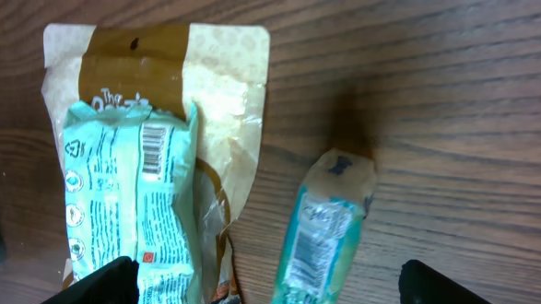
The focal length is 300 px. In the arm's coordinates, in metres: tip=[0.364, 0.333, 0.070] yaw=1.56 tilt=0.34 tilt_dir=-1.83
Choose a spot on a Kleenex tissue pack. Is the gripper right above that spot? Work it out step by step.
Kleenex tissue pack: at (321, 241)
Going straight down, the gripper lands at: (295, 236)
Offset right in the image ≈ 0.010 m
Offset up in the image ≈ 0.000 m
Image right, in the arm's axes = (cos(yaw), sin(yaw)) = (cos(1.56), sin(1.56)) = (0.011, 1.000)
Image up, in the arm's axes = (-sin(yaw), cos(yaw)) = (-1.000, 0.011)
Move = offset right * image right + offset up * image up = 0.010 * (0.011, 1.000) + 0.000 * (-1.000, 0.011) = (0.000, 0.010) m
New position = tip + move = (0.364, 0.333) + (0.000, 0.010) = (0.364, 0.343) m
Length of the move = sqrt(0.000^2 + 0.010^2) = 0.010 m
Lined up (within 0.02 m)? 0.010 < 0.02, so yes
